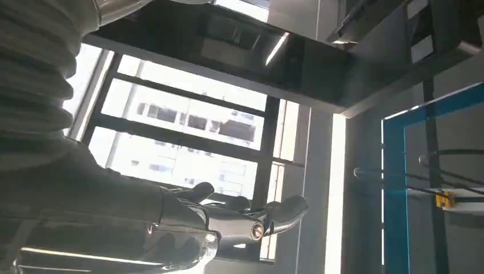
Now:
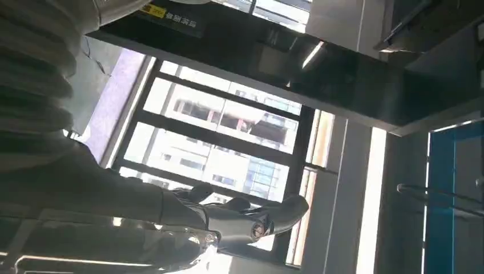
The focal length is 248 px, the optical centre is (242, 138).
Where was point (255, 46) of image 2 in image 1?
[198, 30]
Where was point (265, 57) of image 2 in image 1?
[209, 41]
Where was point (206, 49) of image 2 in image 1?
[145, 34]
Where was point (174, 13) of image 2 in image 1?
out of view
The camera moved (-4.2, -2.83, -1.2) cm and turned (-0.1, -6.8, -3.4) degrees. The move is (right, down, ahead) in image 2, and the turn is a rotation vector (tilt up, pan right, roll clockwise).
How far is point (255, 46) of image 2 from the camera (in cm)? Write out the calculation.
In image 1: (198, 30)
Lens distortion: small
Corrected for the turn = (198, 30) rotated by (0.1, 6.8, 3.4) degrees = (234, 29)
Parallax in x = 234 - 255 = -21 px
Pixels from centre = 234 - 242 = -8 px
Depth = (focal length × move right - pixels from centre × move ahead) / parallax = (248 × (-4.2) - (-8) × (-1.2)) / (-21) = (-1041.6 - 9.6) / (-21) = -1051.2 / (-21) = 50.1 cm
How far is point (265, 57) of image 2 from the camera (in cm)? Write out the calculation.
In image 1: (209, 41)
Lens distortion: small
Corrected for the turn = (209, 41) rotated by (0.1, 6.8, 3.4) degrees = (244, 40)
Parallax in x = 244 - 265 = -21 px
Pixels from centre = 244 - 242 = 2 px
Depth = (focal length × move right - pixels from centre × move ahead) / parallax = (248 × (-4.2) - 2 × (-1.2)) / (-21) = (-1041.6 - (-2.4)) / (-21) = -1039.2 / (-21) = 49.5 cm
